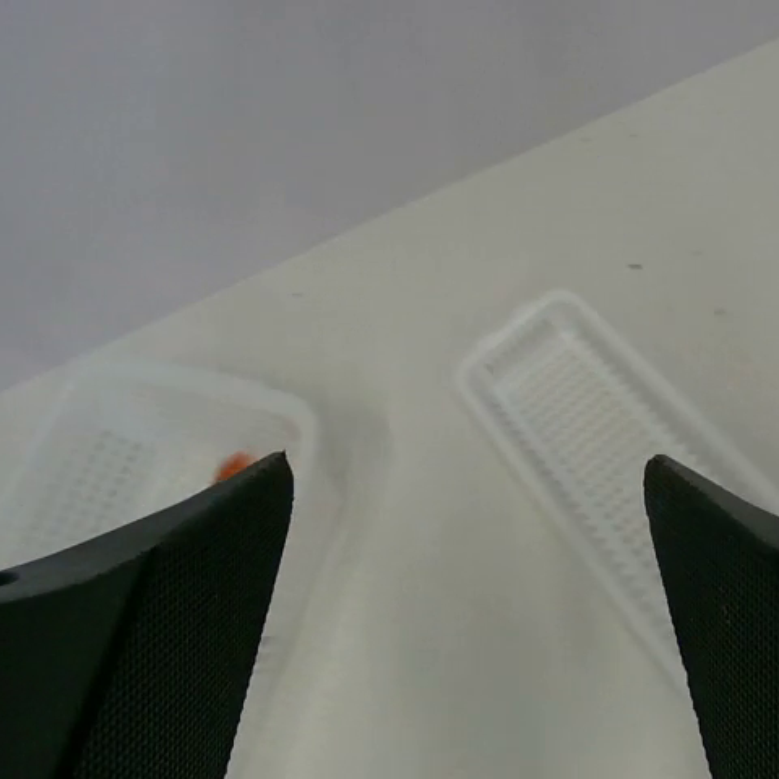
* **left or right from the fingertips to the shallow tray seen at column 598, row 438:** right
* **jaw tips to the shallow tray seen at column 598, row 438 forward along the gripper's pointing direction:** 158 millimetres
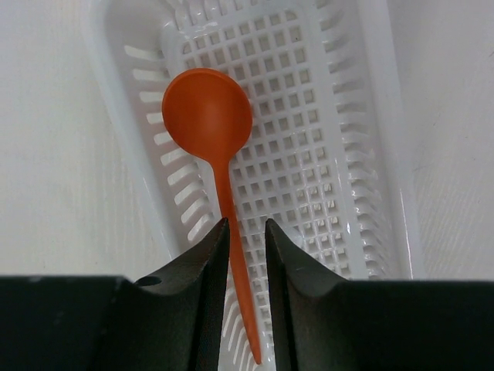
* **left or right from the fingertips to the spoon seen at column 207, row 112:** left
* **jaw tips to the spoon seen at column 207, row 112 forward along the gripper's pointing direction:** 24 millimetres
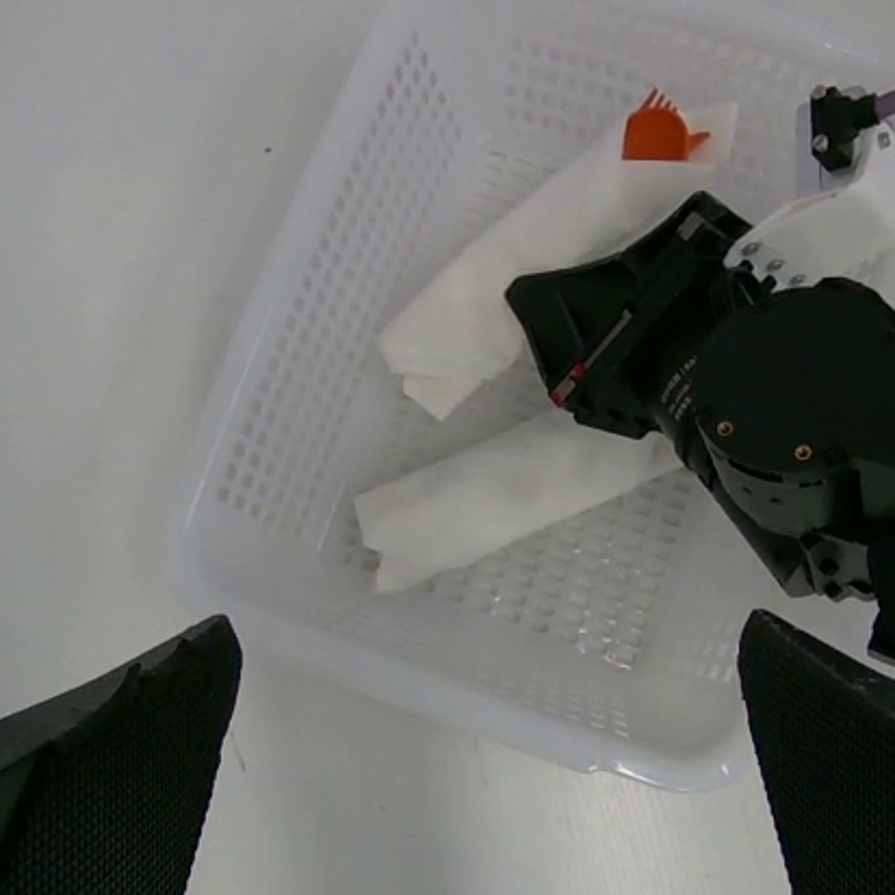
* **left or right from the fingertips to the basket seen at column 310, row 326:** left
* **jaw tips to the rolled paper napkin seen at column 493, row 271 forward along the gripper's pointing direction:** 272 millimetres
